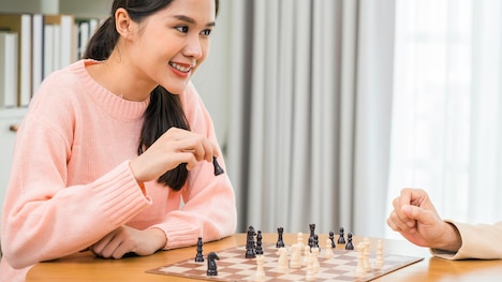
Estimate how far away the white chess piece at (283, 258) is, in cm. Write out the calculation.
Edge pixels: (283, 247), (283, 272)
Physical size ≈ 5.4 cm
Size in pixels = 272 - 247 = 25 px
Focal length ≈ 910 px
Depth = focal length · physical size / size in pixels = 910 · 5.4 / 25 = 196.6 cm
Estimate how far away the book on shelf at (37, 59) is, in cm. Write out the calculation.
Edge pixels: (37, 14), (37, 88)
Physical size ≈ 26.9 cm
Size in pixels = 88 - 14 = 74 px
Depth = focal length · physical size / size in pixels = 910 · 26.9 / 74 = 330.8 cm
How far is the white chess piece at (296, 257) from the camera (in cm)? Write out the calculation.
Edge pixels: (295, 243), (295, 268)
Physical size ≈ 5.5 cm
Size in pixels = 268 - 243 = 25 px
Depth = focal length · physical size / size in pixels = 910 · 5.5 / 25 = 200.2 cm
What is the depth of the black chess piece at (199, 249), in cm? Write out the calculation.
Edge pixels: (199, 236), (199, 262)
Physical size ≈ 5.8 cm
Size in pixels = 262 - 236 = 26 px
Depth = focal length · physical size / size in pixels = 910 · 5.8 / 26 = 203.0 cm
